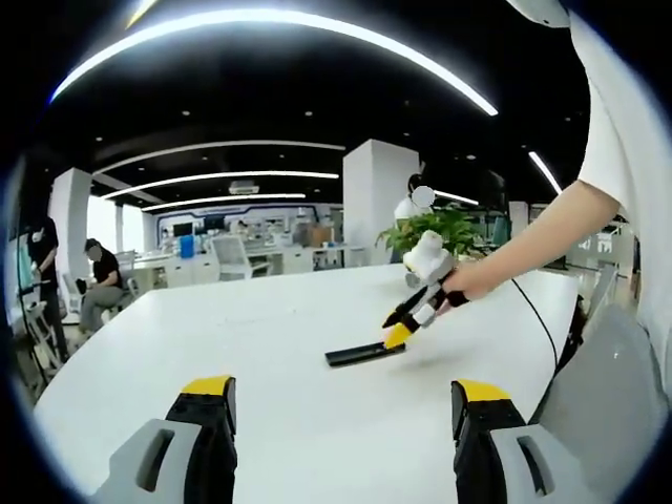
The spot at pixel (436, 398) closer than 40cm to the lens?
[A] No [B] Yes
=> B
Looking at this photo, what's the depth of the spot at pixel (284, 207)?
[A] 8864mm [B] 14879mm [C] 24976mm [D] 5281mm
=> D
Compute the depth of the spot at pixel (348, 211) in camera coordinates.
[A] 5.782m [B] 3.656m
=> B
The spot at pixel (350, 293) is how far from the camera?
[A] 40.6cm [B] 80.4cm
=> B
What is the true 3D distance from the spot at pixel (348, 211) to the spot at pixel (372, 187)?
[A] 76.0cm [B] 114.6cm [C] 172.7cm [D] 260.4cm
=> A
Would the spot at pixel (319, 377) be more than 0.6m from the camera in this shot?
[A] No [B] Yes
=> A
